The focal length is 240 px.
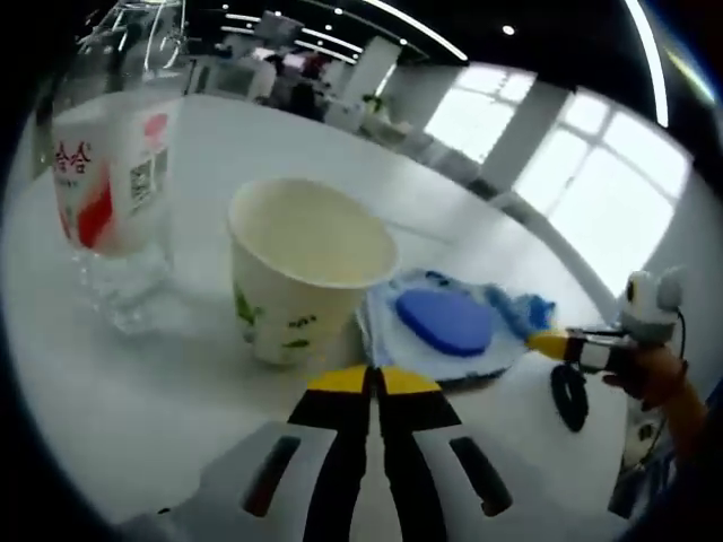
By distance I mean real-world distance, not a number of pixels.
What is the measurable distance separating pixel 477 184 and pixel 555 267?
1556 millimetres

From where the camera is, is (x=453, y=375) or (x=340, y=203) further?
(x=453, y=375)

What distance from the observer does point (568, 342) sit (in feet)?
0.55

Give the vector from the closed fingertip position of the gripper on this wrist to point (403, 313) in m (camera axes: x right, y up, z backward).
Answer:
(0.027, 0.013, -0.056)

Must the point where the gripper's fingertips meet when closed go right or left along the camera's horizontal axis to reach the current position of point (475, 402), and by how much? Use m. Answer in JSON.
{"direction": "right", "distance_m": 0.084}

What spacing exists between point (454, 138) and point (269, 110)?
11.128 ft

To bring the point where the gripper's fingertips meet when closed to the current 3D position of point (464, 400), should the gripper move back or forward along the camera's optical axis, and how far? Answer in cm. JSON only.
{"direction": "forward", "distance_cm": 2.9}

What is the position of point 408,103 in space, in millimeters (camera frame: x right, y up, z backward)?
(781, 3432, -4235)

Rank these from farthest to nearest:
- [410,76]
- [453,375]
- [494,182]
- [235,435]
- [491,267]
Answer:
1. [410,76]
2. [494,182]
3. [491,267]
4. [453,375]
5. [235,435]

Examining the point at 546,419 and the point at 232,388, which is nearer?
the point at 232,388

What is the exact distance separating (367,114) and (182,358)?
3189 mm

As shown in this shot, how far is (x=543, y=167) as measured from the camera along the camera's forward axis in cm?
199.7

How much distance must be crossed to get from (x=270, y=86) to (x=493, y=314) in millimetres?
2339

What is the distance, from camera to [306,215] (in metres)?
0.11

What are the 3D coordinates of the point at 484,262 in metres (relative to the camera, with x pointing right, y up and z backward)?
(0.199, 0.004, -0.394)

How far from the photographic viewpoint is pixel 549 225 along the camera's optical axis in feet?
6.26

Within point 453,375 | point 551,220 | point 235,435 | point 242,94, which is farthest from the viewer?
point 551,220

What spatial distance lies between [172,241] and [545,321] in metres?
0.47

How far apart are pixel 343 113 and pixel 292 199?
9.426 feet

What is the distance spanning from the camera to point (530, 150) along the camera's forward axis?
2092 mm

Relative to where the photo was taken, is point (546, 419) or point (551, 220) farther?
point (551, 220)

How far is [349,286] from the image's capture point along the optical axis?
0.249 ft

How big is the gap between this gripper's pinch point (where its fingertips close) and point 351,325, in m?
0.04

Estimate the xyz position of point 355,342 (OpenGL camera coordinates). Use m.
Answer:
(-0.011, -0.052, -0.154)

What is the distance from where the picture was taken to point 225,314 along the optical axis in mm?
122

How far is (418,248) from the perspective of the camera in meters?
0.30

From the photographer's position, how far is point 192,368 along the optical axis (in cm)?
8.8
